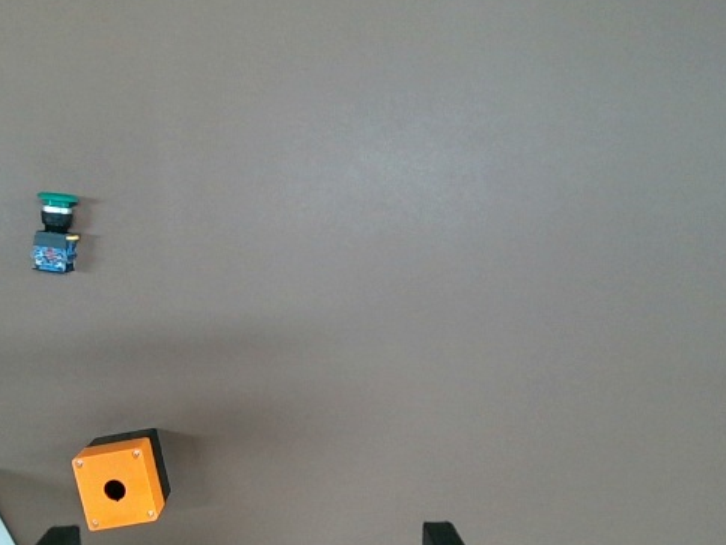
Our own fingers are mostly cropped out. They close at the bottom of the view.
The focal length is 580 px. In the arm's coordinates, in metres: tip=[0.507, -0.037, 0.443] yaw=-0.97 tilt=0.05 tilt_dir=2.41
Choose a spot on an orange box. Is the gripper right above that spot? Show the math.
Orange box: at (119, 469)
Going straight down, the gripper lands at: (296, 323)
Error right in the picture ≈ -0.177 m
Error up in the picture ≈ -0.136 m
Picture right, in the arm's axes = (cos(yaw), sin(yaw)) = (cos(-0.97), sin(-0.97)) = (0.565, -0.825)
Picture up, in the arm's axes = (-sin(yaw), cos(yaw)) = (0.825, 0.565)
Move = error right * picture right + error up * picture up = -0.177 * (0.565, -0.825) + (-0.136) * (0.825, 0.565) = (-0.212, 0.069) m
Goal = tip + move = (0.507, -0.037) + (-0.212, 0.069) = (0.295, 0.032) m
Length of the move = sqrt((-0.212)^2 + 0.069^2) = 0.223 m
Lined up (within 0.02 m)? 0.223 >= 0.02, so no
